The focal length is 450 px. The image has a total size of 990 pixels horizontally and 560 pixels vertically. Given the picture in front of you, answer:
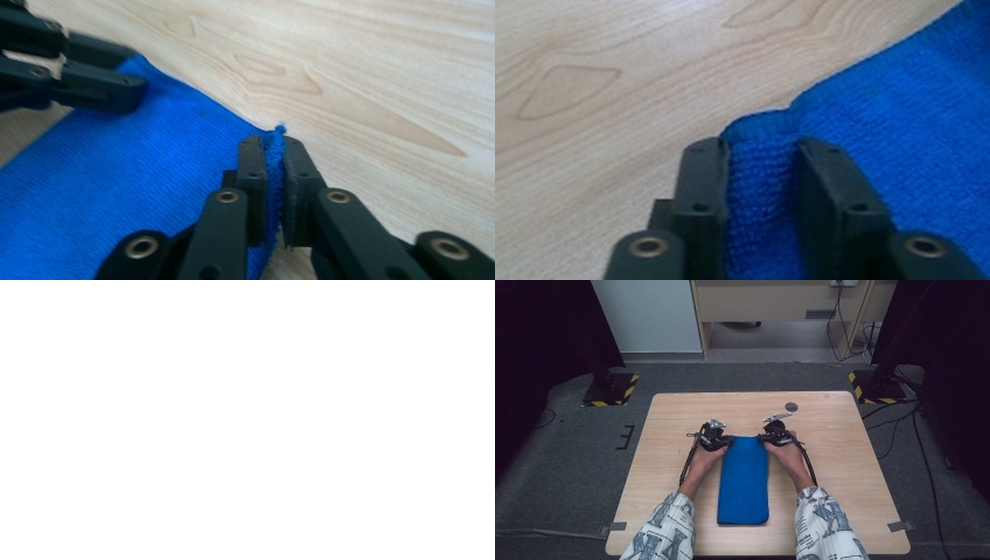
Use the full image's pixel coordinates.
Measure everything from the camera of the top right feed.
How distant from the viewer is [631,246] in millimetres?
67

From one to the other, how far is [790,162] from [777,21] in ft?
0.229

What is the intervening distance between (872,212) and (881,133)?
4.6 cm

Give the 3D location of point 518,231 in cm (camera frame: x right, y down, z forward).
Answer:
(-5.3, 2.2, 10.3)

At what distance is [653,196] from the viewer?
0.112 m

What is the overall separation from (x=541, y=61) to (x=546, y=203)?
0.046 meters

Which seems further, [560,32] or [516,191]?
[560,32]

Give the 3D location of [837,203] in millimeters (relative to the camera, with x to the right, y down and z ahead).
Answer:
(15, 10, 73)

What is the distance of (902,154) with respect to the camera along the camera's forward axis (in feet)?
0.363

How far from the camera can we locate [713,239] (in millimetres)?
70

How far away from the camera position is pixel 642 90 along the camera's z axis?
0.424 feet

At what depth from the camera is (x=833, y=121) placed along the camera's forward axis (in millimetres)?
114

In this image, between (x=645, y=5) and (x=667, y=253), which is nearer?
(x=667, y=253)

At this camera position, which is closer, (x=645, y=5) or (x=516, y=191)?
(x=516, y=191)

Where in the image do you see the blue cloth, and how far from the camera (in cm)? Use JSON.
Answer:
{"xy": [978, 152], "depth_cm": 11.5}

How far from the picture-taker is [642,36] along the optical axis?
0.140 m

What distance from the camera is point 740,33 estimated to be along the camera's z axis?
0.146m

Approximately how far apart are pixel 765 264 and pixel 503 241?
0.201ft
